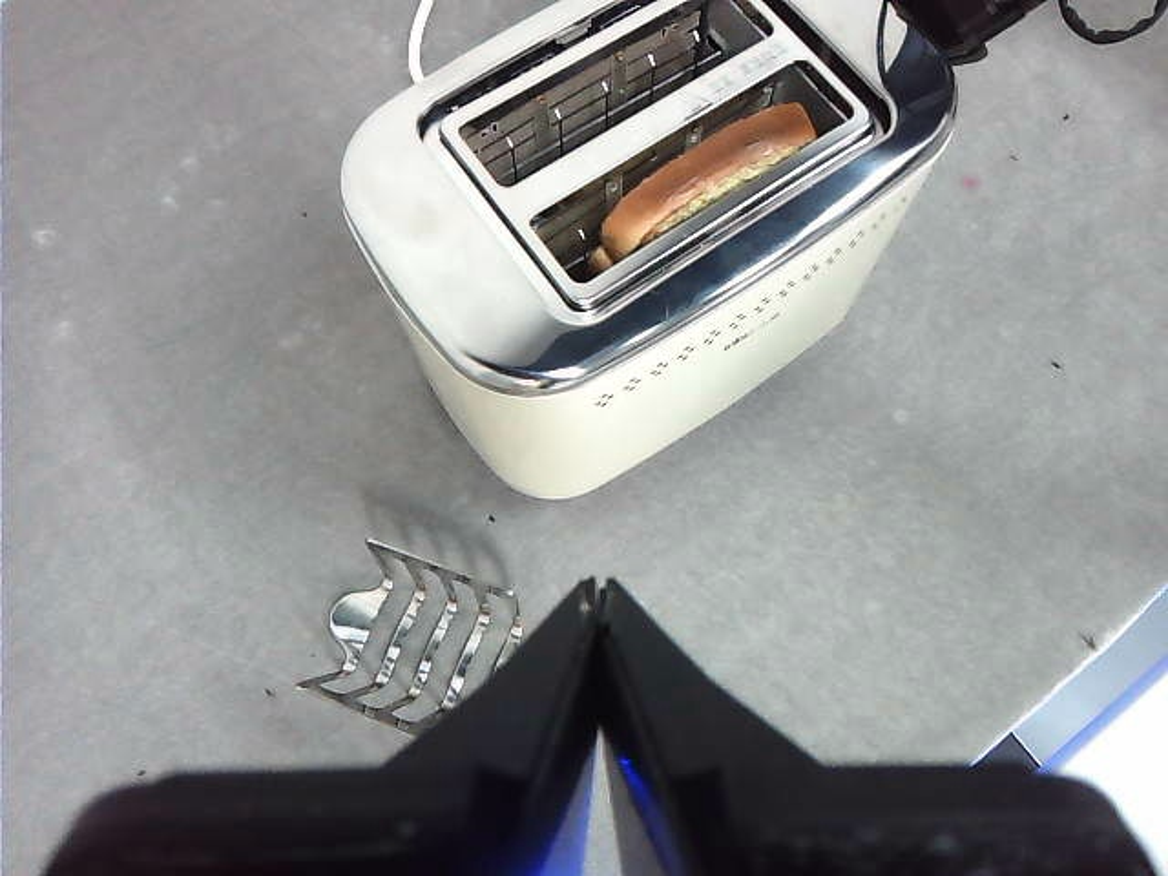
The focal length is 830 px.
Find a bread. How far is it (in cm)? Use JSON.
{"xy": [752, 145], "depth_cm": 32.2}
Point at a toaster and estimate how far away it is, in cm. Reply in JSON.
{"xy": [484, 177], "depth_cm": 32.5}
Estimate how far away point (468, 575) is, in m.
0.459
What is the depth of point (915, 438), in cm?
48.1
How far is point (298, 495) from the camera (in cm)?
47.4
